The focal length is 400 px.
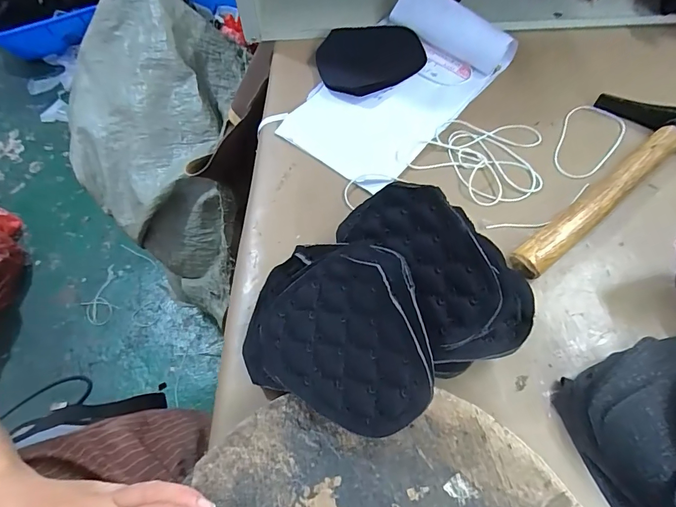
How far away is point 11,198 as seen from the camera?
1.144 m

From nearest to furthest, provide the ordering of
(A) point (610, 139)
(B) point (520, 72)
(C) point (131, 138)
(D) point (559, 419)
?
1. (D) point (559, 419)
2. (A) point (610, 139)
3. (B) point (520, 72)
4. (C) point (131, 138)

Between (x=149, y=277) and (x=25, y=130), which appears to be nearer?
(x=149, y=277)

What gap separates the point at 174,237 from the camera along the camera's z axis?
30.66 inches

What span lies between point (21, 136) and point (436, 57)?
136.9 centimetres

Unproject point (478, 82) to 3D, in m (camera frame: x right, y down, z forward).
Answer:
(0.141, -0.172, 0.405)

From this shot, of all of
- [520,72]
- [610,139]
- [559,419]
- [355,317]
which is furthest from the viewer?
[520,72]

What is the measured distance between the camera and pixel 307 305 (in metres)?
0.248

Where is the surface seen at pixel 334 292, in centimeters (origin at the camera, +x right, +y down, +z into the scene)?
(-0.2, 2.4, 24.5)

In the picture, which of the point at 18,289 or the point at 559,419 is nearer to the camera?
the point at 559,419

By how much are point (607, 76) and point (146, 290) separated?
105.9 cm

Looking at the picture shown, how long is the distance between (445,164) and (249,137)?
0.311 meters

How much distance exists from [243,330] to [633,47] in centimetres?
50.4

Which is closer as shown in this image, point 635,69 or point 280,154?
point 280,154

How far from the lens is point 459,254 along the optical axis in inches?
9.44

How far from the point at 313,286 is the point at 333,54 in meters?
0.292

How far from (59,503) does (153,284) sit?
36.35 inches

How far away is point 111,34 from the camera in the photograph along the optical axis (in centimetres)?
75.1

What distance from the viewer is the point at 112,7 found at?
2.402 feet

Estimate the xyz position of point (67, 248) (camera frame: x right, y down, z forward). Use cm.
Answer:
(-73.8, -1.5, 109.9)

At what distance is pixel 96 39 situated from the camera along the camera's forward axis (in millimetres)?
772

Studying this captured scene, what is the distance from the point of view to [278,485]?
9.50 inches

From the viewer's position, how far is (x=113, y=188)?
0.753m
